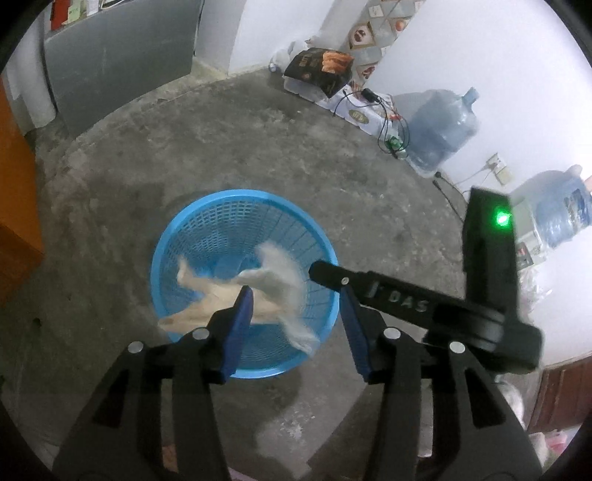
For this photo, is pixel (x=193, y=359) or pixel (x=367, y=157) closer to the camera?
pixel (x=193, y=359)
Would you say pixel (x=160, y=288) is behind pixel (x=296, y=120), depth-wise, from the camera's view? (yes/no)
no
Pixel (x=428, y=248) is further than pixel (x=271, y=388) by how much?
338 mm
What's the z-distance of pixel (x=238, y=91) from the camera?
733 mm
